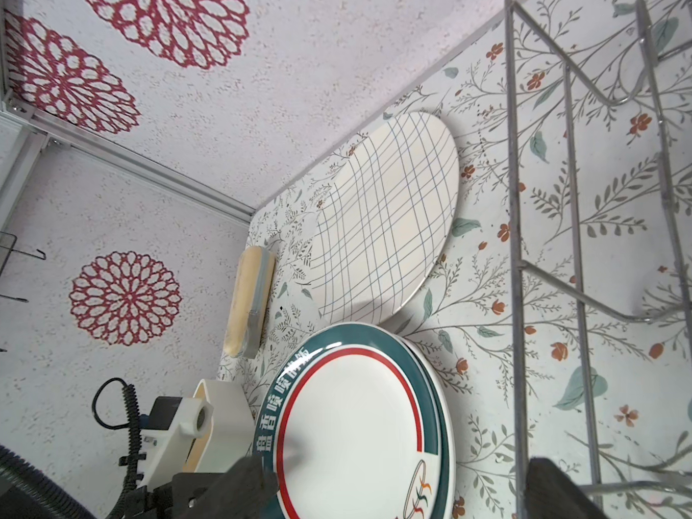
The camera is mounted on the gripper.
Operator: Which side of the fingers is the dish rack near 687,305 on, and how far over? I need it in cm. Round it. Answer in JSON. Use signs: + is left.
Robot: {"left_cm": -15}
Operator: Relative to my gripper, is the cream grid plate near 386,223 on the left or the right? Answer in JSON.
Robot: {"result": "left"}
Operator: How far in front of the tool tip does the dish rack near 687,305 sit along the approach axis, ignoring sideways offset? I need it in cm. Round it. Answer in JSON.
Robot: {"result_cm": 9}
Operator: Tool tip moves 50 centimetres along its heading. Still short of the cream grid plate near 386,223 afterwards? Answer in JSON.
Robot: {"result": false}
